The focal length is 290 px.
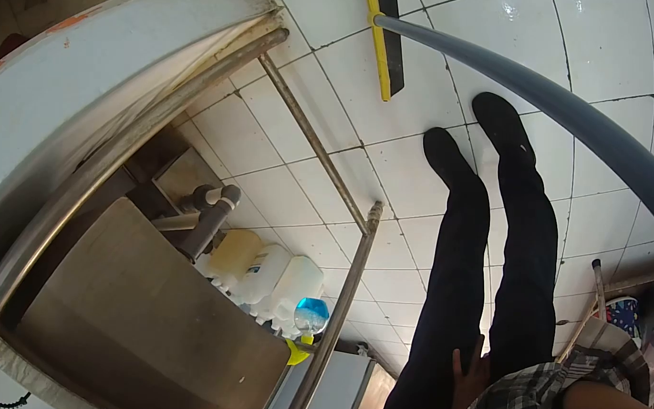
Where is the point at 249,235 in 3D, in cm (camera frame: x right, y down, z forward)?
(-38.2, 15.4, 141.5)

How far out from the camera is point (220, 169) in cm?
112.4

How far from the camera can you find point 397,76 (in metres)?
0.608

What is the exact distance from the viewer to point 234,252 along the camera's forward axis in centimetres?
136.3

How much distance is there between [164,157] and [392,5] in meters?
1.075

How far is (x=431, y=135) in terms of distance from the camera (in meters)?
0.706

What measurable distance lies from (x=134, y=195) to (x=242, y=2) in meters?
1.130

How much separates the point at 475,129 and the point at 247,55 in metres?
0.548

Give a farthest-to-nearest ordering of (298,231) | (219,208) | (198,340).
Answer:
1. (298,231)
2. (219,208)
3. (198,340)

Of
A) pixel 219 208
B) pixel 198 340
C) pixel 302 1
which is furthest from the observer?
pixel 219 208

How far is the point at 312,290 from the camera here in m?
1.340

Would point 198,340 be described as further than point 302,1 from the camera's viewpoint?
No

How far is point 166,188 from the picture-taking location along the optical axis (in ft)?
3.313

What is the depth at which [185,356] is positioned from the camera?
0.406 m

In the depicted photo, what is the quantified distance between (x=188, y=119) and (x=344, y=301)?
851mm

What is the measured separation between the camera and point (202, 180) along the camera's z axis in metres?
1.167

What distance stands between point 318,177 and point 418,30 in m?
0.726

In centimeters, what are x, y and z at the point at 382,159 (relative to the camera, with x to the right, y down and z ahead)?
(15.9, -12.6, 81.6)

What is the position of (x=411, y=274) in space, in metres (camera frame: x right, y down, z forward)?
(0.412, 0.339, 1.352)

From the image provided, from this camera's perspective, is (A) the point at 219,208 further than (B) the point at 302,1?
Yes

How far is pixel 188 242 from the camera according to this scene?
696 mm

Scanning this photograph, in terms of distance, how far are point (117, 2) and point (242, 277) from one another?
3.953ft
